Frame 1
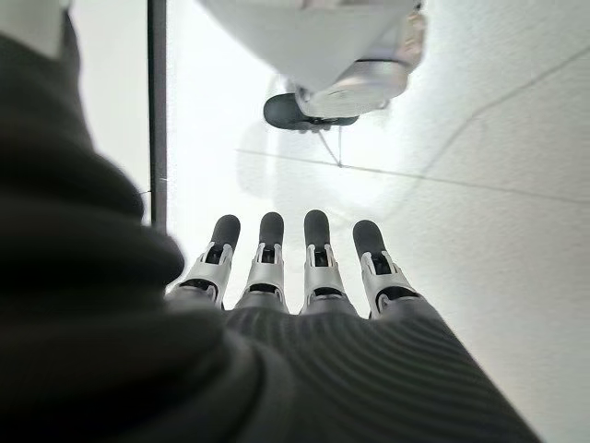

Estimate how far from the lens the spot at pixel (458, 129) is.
48.9 centimeters
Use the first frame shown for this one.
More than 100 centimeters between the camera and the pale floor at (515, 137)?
no
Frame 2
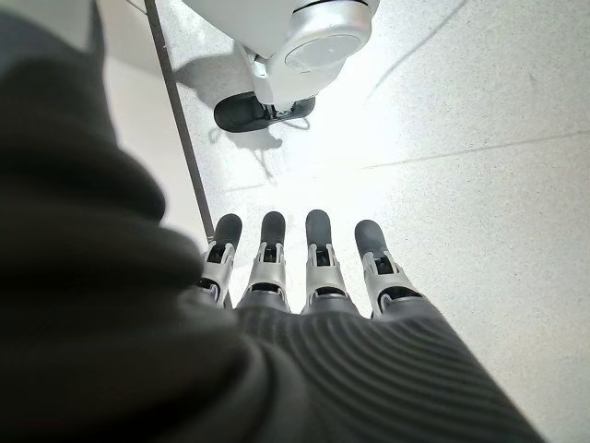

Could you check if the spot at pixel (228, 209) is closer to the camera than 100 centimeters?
yes
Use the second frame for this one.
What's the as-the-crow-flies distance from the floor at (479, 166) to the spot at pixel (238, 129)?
43.5 centimeters
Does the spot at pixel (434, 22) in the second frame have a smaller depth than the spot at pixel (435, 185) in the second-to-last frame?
yes
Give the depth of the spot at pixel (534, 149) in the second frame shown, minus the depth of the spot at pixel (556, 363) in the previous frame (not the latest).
-8.9 centimeters
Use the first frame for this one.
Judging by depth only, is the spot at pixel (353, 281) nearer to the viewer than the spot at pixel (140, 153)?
no
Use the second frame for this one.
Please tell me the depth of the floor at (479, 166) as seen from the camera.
48.5 centimeters
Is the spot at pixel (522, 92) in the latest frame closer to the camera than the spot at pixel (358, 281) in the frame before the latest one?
yes
